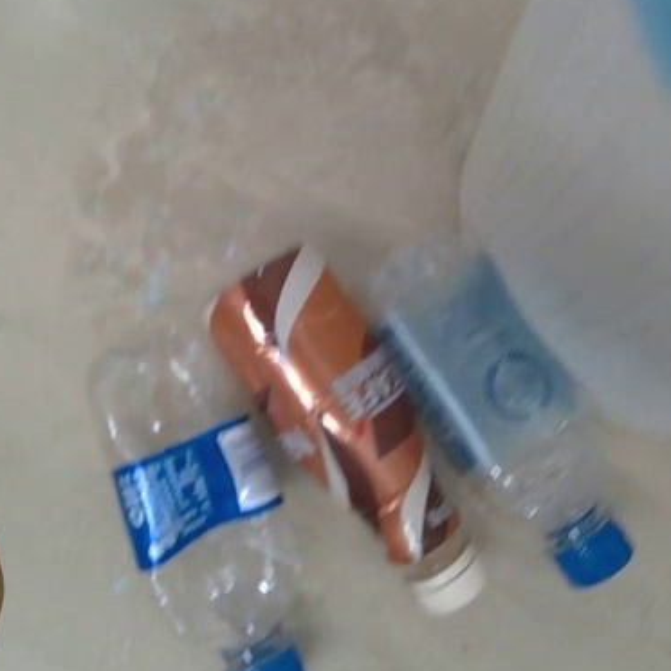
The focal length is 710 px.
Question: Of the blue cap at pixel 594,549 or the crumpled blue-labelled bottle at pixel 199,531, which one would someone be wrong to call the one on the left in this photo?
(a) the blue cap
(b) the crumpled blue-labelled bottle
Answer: a

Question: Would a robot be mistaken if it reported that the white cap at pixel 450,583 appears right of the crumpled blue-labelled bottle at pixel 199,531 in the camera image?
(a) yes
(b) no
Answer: b

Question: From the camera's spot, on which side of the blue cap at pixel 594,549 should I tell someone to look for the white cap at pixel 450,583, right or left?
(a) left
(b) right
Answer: a

